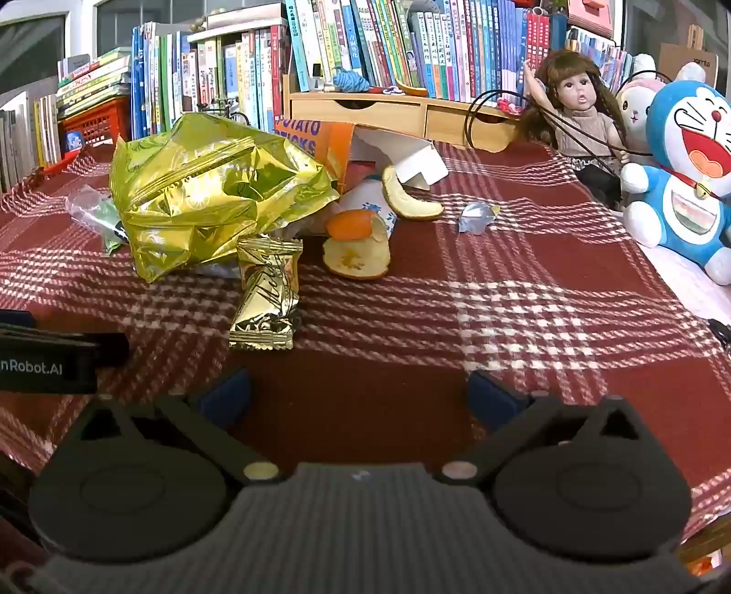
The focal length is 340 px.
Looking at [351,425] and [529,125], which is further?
[529,125]

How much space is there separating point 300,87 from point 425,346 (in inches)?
23.09

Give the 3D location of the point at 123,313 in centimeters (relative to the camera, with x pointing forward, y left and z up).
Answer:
(17.9, 15.3, -1.3)

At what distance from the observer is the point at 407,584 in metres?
0.033

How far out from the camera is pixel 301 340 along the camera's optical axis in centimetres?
17.0

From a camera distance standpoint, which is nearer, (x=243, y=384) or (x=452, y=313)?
(x=243, y=384)

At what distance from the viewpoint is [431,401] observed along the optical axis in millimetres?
145

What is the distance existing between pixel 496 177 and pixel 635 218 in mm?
189

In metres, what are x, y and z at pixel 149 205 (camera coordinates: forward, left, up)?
(0.163, 0.122, 0.050)

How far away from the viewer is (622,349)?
16.5 centimetres

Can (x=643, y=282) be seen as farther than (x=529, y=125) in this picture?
No

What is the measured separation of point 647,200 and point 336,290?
0.392m

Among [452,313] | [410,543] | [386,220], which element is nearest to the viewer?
[410,543]

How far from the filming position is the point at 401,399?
146mm

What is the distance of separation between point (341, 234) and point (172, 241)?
0.096 meters

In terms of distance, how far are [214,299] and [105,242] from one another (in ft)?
0.504

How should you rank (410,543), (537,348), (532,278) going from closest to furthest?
(410,543) < (537,348) < (532,278)

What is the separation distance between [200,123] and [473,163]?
0.384m

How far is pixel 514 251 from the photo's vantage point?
25.1 centimetres

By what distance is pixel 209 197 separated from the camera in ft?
0.567

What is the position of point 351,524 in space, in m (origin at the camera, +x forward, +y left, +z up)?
(0.045, 0.002, -0.037)

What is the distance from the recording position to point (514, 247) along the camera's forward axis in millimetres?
256

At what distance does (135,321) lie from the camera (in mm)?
173
